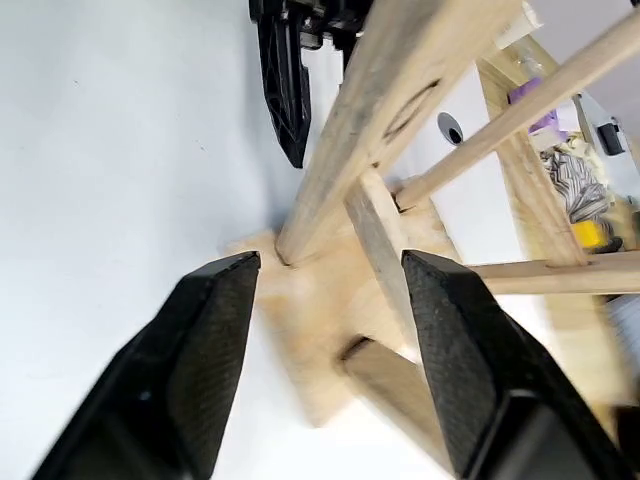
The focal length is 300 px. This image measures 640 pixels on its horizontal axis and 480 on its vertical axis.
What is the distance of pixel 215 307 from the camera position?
0.07 metres

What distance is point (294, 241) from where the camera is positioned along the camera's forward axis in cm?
21.3

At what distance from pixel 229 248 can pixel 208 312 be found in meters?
0.17

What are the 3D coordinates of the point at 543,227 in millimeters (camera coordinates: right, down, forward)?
(154, -17, 216)

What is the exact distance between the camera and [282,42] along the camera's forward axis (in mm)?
185

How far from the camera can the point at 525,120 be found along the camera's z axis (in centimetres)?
20.6

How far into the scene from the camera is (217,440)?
0.07 meters

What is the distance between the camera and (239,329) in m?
0.08

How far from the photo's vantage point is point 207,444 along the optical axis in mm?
66

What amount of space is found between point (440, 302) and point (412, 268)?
24mm

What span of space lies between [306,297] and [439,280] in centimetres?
17.1

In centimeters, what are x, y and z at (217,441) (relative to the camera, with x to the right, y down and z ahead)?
(-2.5, 4.5, 7.1)

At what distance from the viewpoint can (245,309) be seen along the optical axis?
90 millimetres

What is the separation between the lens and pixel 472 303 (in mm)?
64

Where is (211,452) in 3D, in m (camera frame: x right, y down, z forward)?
(-0.026, 0.045, 0.068)
